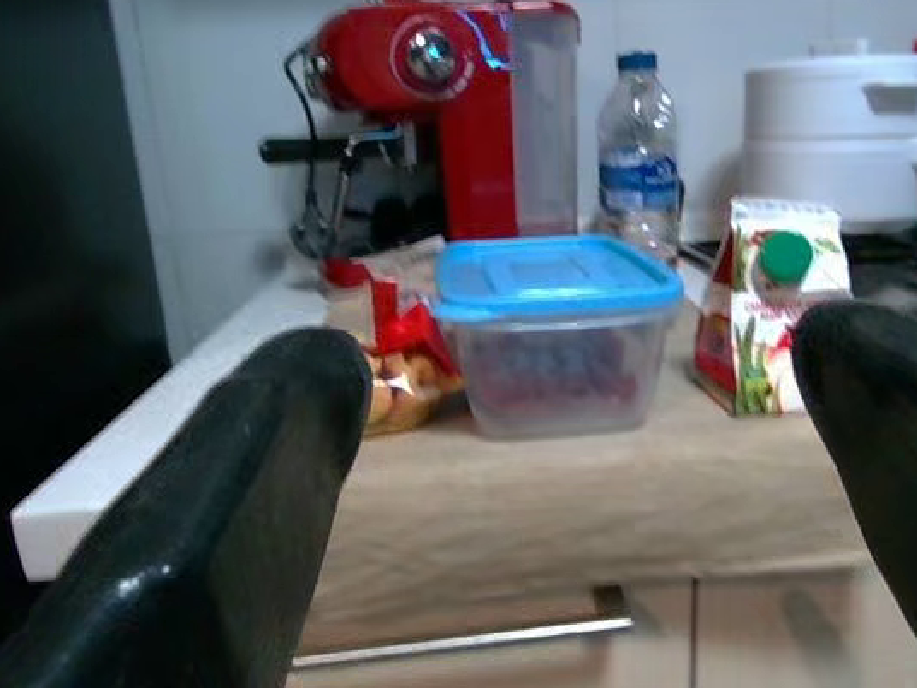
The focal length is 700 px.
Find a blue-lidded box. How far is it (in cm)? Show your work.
Pixel: (556, 331)
Edges: (452, 342), (667, 328)
Span in pixels = √((667 − 452)² + (342 − 328)²) = 215 px
Physical span ≈ 10.5 cm
Distance = focal length × physical span ÷ span in pixels = 700 × 10.5 ÷ 215 = 34.2 cm
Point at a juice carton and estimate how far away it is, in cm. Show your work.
Pixel: (765, 303)
Edges: (743, 415), (803, 202)
Span in pixels = √((803 − 743)² + (415 − 202)²) = 221 px
Physical span ≈ 12.3 cm
Distance = focal length × physical span ÷ span in pixels = 700 × 12.3 ÷ 221 = 39.0 cm
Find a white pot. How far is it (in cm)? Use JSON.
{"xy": [839, 142], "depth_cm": 67.7}
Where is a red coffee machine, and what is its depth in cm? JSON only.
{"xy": [445, 115], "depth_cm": 64.1}
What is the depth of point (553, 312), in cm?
33.3
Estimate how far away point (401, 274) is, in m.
0.647
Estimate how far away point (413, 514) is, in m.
0.329
